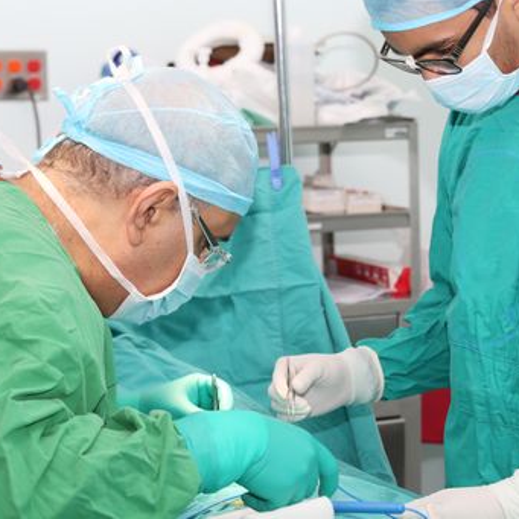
Compute the norm of the vector from the white latex glove located at (324,382) to the black-framed eyeglasses located at (445,61). (in centimeters) Answer: 49 cm
Say which is more distant from the camera: pixel (8,251) or the white latex glove located at (324,382). Answer: the white latex glove located at (324,382)
300 cm — is the surgical face mask located at (192,262) closer than that to the camera? (yes/no) Answer: yes
